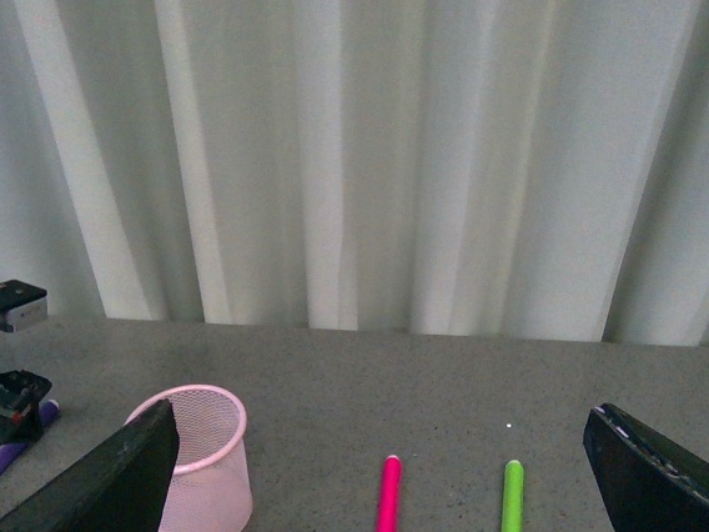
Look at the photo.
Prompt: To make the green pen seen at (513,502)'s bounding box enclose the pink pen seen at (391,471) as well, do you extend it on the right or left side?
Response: left

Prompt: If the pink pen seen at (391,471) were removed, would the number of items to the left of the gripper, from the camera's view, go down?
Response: no

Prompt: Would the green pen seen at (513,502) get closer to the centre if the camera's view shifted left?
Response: no

